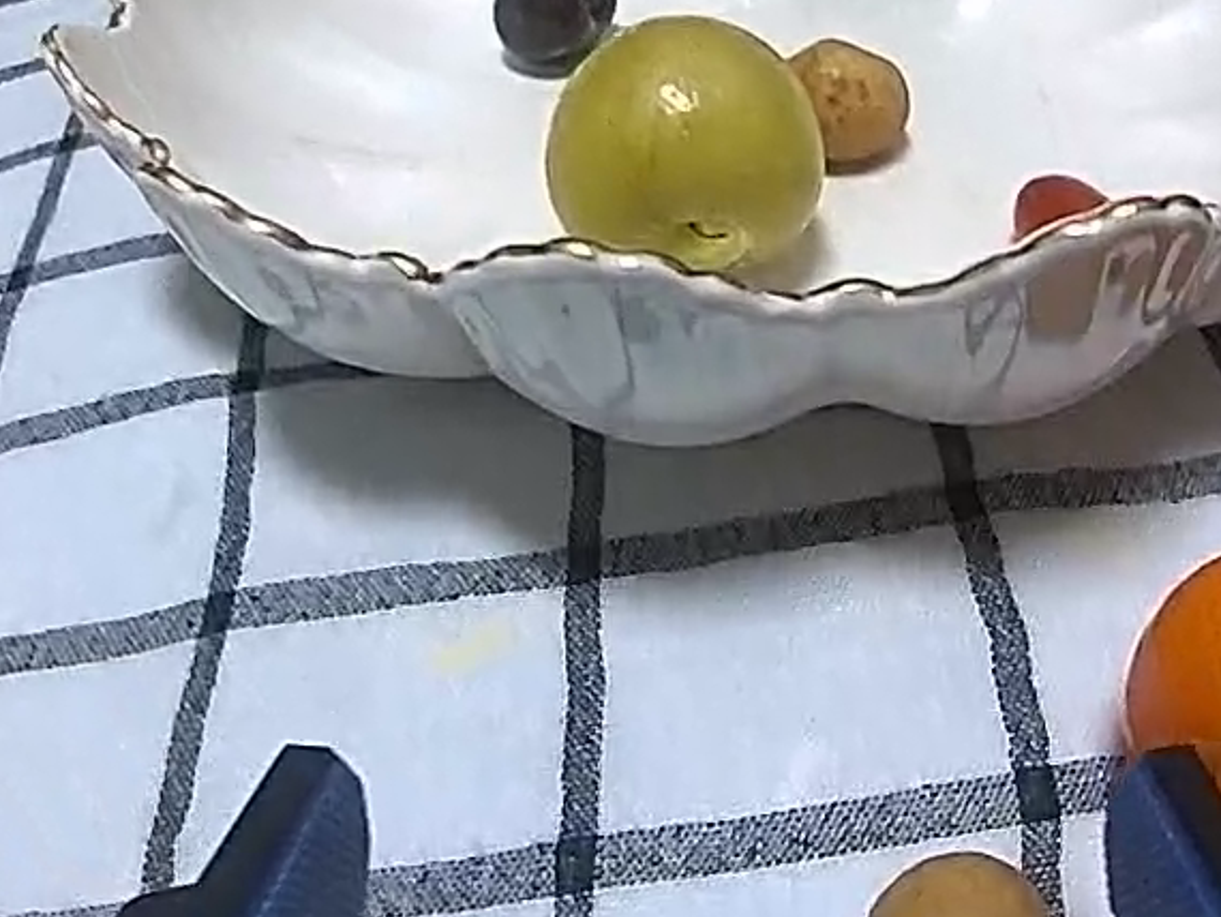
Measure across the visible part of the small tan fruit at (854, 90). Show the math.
Physical span ~ 2.7 cm
Edge pixels: (835, 38), (881, 163)
Span in the image = sqrt((881 - 835)**2 + (163 - 38)**2) = 133 px
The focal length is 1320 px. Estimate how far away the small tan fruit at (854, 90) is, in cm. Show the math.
Depth = focal length * physical span / span in the image = 1320 * 2.7 / 133 = 26.8 cm
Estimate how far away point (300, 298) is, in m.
0.181
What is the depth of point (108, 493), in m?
0.218
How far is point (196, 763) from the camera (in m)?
0.180
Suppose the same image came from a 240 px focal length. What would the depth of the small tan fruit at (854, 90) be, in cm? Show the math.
Depth = focal length * physical span / span in the image = 240 * 2.7 / 133 = 4.9 cm
